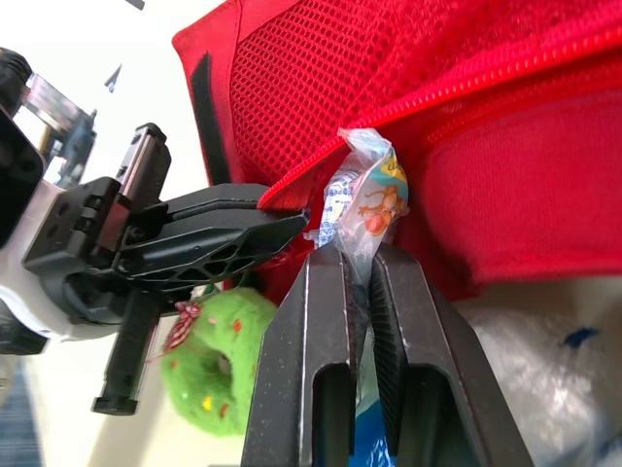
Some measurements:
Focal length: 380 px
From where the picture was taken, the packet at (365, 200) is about 8.6 centimetres away.
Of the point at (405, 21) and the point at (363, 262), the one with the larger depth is the point at (405, 21).
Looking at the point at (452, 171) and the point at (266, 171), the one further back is the point at (266, 171).
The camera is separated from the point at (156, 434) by 18.5 centimetres.
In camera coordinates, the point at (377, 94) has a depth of 11.2 centimetres.
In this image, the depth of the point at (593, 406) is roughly 7.6 centimetres.
